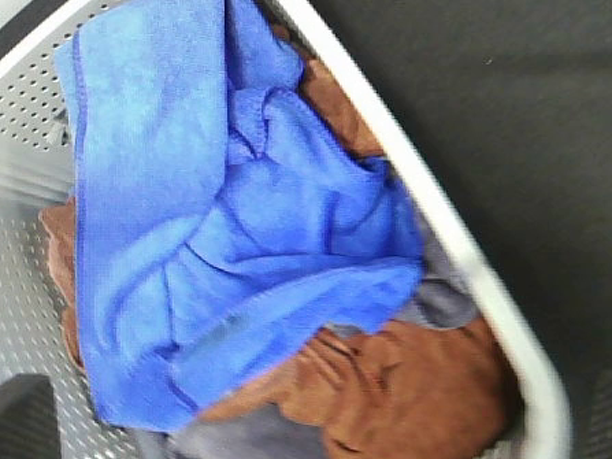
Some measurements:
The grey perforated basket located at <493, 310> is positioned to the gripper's right.
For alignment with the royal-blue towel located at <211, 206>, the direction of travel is left.
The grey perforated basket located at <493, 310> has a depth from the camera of 0.265 m.
